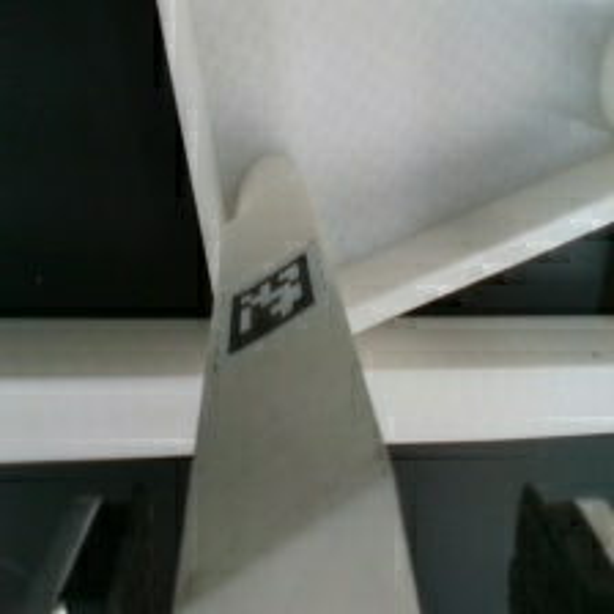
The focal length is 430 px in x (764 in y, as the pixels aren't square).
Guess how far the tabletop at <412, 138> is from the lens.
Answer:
18.5 cm
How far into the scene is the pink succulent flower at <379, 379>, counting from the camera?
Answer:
I don't see any pink succulent flower in this image.
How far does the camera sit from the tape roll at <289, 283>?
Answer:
I'd need a view that shows the tape roll, and this one doesn't.
